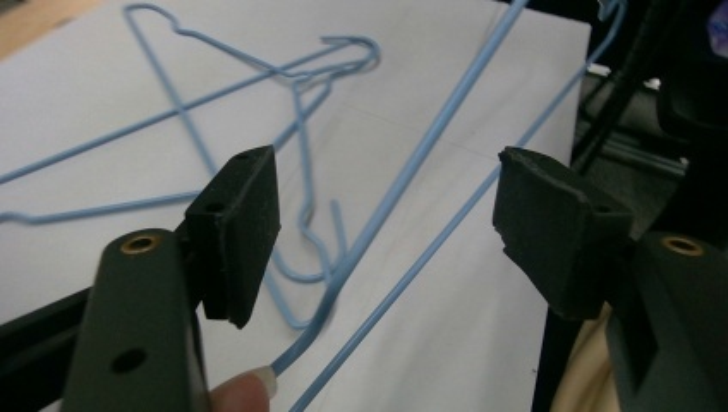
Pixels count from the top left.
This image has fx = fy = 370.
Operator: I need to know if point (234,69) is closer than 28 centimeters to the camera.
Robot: no
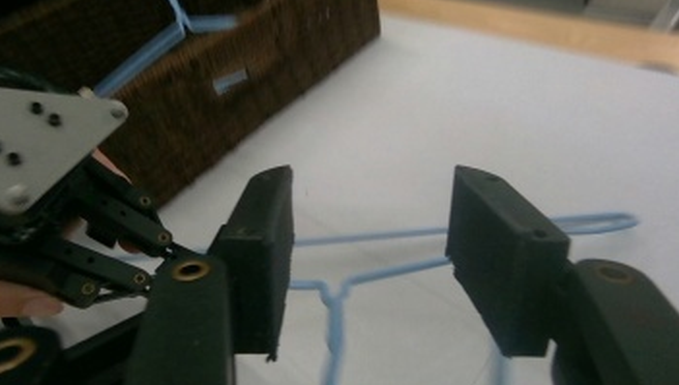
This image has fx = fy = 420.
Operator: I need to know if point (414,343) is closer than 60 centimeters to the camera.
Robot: yes
